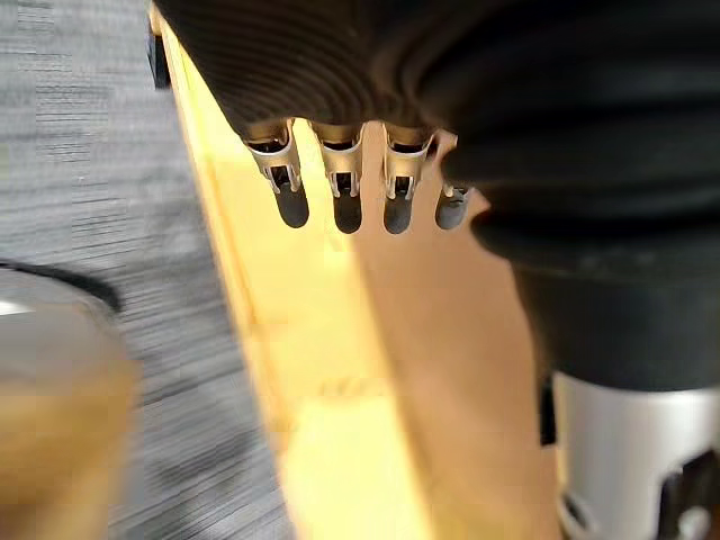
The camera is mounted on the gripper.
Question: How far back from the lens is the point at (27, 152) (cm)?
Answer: 40.4 centimeters

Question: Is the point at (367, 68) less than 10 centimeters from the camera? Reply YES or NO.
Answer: YES

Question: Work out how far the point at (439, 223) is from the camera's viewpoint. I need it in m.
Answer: 0.172 meters

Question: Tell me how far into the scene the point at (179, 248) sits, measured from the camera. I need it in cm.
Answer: 48.1 centimeters

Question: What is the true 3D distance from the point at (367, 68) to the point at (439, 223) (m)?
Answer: 0.111 meters

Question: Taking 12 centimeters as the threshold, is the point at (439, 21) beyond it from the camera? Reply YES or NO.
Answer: NO

